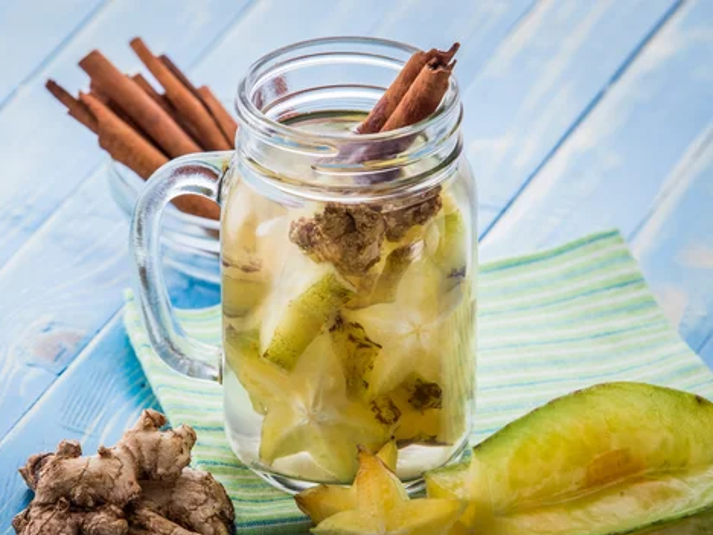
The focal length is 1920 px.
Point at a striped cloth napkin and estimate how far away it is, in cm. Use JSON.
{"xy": [514, 374], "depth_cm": 65.3}
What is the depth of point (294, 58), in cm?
58.2
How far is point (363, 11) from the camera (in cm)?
87.3
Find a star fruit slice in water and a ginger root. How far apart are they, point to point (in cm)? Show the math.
Star fruit slice in water: at (319, 418), depth ≈ 56.8 cm
Ginger root: at (358, 230), depth ≈ 54.5 cm
Difference in the image plane ≈ 5.6 cm
Depth difference = 56.8 − 54.5 = 2.3 cm
Distance = √(difference in the image plane² + depth difference²) = √(5.6² + 2.3²) = 6.1 cm
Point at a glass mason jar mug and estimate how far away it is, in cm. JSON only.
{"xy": [331, 270], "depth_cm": 54.9}
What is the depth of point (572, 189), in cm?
75.7
